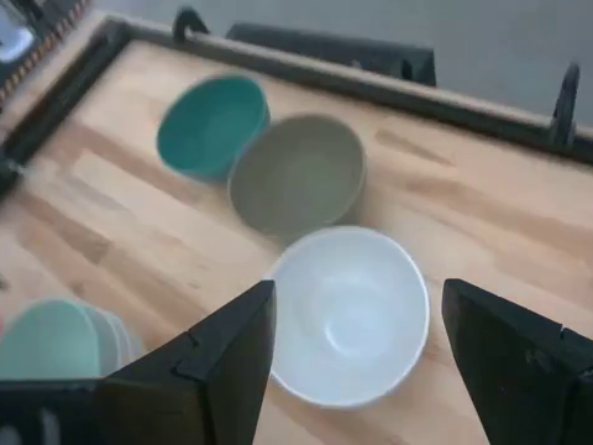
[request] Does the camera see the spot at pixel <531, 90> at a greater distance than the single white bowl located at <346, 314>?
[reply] yes
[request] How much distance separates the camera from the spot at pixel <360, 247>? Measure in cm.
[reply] Somewhere near 37.1 centimetres.
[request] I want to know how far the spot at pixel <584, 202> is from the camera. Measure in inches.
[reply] Looks like 14.6 inches.
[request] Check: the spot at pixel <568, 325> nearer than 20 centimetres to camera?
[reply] no
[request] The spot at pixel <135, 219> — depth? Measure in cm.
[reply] The depth is 56.8 centimetres.
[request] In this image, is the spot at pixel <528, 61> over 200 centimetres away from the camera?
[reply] no
